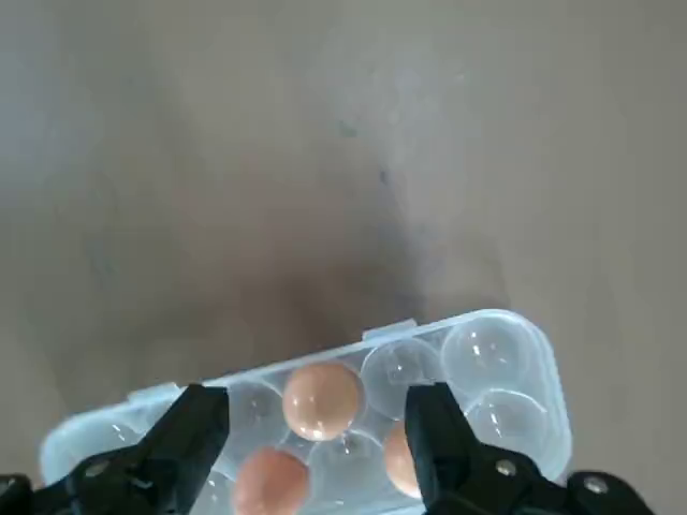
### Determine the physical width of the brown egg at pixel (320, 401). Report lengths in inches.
1.7 inches

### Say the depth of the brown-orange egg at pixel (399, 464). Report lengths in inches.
9.1 inches

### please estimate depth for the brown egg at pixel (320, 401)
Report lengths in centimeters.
22.2 centimeters

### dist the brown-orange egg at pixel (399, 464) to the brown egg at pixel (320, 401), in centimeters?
5.9 centimeters

